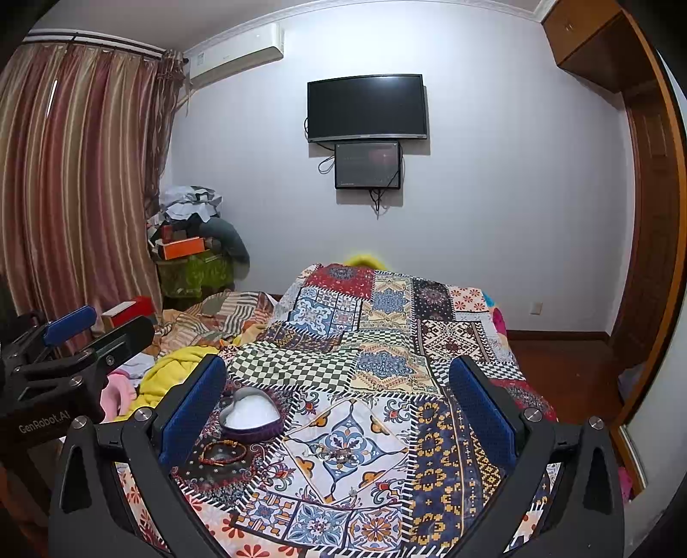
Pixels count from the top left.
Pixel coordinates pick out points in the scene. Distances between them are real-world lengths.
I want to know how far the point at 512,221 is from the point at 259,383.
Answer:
About 1630 millimetres, straight-line.
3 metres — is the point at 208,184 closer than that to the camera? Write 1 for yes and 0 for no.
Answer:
1
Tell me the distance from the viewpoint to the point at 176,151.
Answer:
The camera is 1815 millimetres from the point at 176,151.
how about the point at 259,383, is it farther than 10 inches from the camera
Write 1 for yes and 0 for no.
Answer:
1
